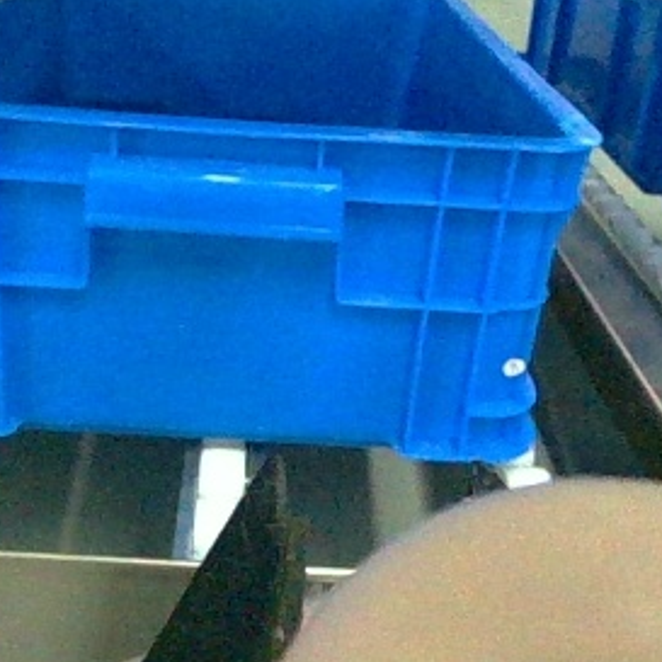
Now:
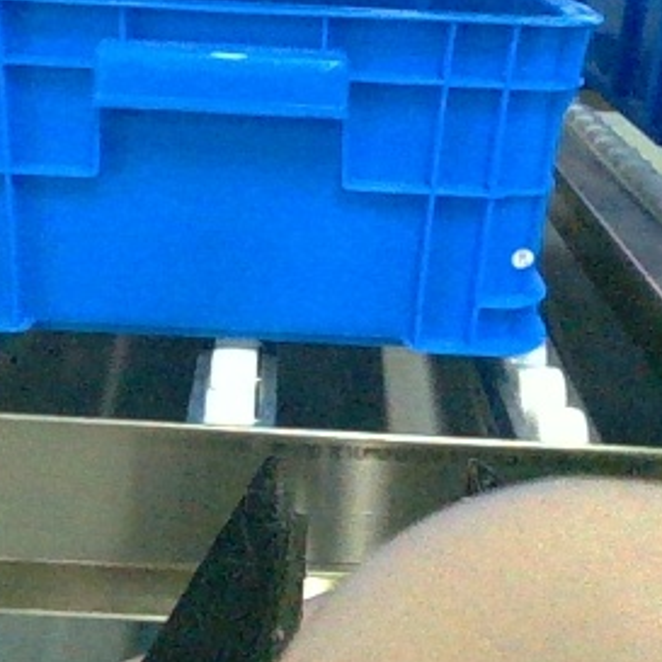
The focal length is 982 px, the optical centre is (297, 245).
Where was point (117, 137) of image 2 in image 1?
[107, 249]
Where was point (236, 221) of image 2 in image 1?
[226, 331]
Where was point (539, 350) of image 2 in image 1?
[528, 453]
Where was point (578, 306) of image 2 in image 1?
[565, 389]
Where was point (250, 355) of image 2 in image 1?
[238, 455]
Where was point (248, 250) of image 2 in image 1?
[238, 359]
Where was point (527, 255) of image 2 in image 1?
[518, 364]
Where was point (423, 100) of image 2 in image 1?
[418, 218]
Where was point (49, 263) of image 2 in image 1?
[35, 368]
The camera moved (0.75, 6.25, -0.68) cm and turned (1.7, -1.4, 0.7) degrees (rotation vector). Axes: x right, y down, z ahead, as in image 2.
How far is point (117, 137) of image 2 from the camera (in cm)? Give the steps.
Same point in image 1: (107, 249)
Lens distortion: small
Without the rotation = (107, 249) rotated by (-1.7, 1.4, -0.7) degrees = (132, 280)
Parallax in y = 280 - 137 = 143 px
Pixels from centre = 280 - 245 = 35 px
Depth = (focal length * move down - pixels from centre * move ahead) / parallax = (982 * 6.25 - 35 * (-0.68)) / 143 = (6137.5 - (-23.8)) / 143 = 6161.3 / 143 = 43.1 cm
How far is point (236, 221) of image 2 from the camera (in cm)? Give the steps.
Same point in image 1: (226, 331)
Lens distortion: small
Without the rotation = (226, 331) rotated by (-1.7, 1.4, -0.7) degrees = (251, 361)
Parallax in y = 361 - 221 = 140 px
Pixels from centre = 361 - 245 = 116 px
Depth = (focal length * move down - pixels from centre * move ahead) / parallax = (982 * 6.25 - 116 * (-0.68)) / 140 = (6137.5 - (-78.88)) / 140 = 6216.38 / 140 = 44.4 cm
